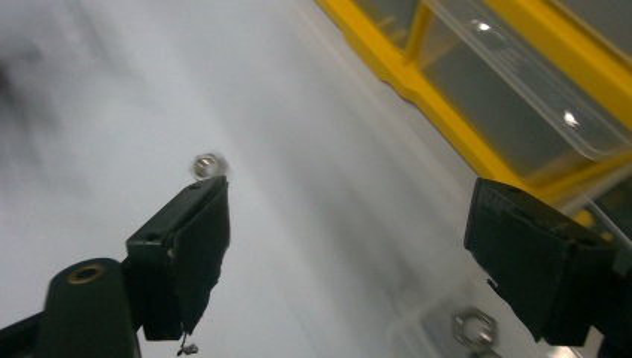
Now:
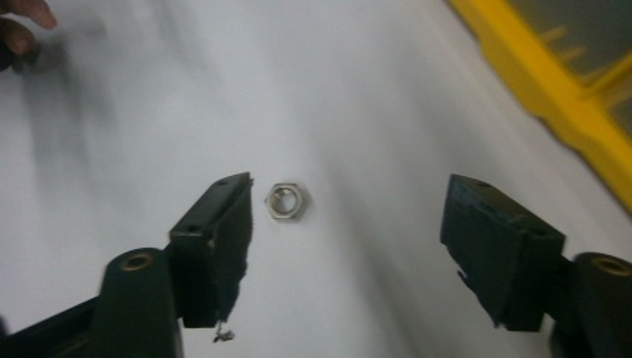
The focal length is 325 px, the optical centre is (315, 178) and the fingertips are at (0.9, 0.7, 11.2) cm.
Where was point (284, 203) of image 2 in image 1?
[207, 171]
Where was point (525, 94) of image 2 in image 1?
[375, 67]
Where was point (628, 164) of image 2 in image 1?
[436, 106]
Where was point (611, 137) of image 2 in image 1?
[425, 89]
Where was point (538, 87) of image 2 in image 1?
[380, 60]
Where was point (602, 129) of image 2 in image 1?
[420, 84]
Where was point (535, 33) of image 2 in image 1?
[374, 23]
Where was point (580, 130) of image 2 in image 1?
[407, 87]
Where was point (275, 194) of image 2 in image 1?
[198, 164]
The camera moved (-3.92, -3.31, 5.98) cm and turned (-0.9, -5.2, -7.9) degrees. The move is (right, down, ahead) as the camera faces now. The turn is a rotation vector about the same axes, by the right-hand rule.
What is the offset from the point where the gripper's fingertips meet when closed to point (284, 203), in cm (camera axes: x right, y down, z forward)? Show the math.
Match in image 1: (207, 171)
Lens distortion: small
Without the rotation = (207, 171) rotated by (0.9, 5.2, 7.9) degrees = (241, 154)
Disparity in y = 154 − 203 = -49 px
Pixels from centre = 154 − 178 = -24 px
Depth = (focal length × move down − pixels from centre × move ahead) ÷ disparity = (325 × (-3.31) − (-24) × 5.98) ÷ (-49) = (-1075.75 − (-143.52)) ÷ (-49) = -932.23 ÷ (-49) = 19.0 cm
Right of the camera = (x − centre x) × depth ÷ focal length = (284 − 315) × 19.0 ÷ 325 = -1.8 cm
Down from the camera = (y − centre y) × depth ÷ focal length = (203 − 178) × 19.0 ÷ 325 = 1.5 cm
Offset = (right, down, depth) − fingertips = (-1.8, 1.5, 19.0) − (0.9, 0.7, 11.2) = (-2.7, 0.8, 7.8) cm
Would closing now pinch that exact spot? no
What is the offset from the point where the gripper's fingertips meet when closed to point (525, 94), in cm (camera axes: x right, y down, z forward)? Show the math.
Match in image 1: (375, 67)
Lens distortion: small
Without the rotation = (375, 67) rotated by (0.9, 5.2, 7.9) degrees = (422, 70)
Disparity in x = 422 − 525 = -103 px
Pixels from centre = 422 − 315 = 107 px
Depth = (focal length × move right − pixels from centre × move ahead) ÷ disparity = (325 × (-3.92) − 107 × 5.98) ÷ (-103) = (-1274 − 639.86) ÷ (-103) = -1913.86 ÷ (-103) = 18.6 cm
Right of the camera = (x − centre x) × depth ÷ focal length = (525 − 315) × 18.6 ÷ 325 = 12.0 cm
Down from the camera = (y − centre y) × depth ÷ focal length = (94 − 178) × 18.6 ÷ 325 = -4.8 cm
Offset = (right, down, depth) − fingertips = (12.0, -4.8, 18.6) − (0.9, 0.7, 11.2) = (11.1, -5.5, 7.4) cm
Would closing now pinch that exact spot? no
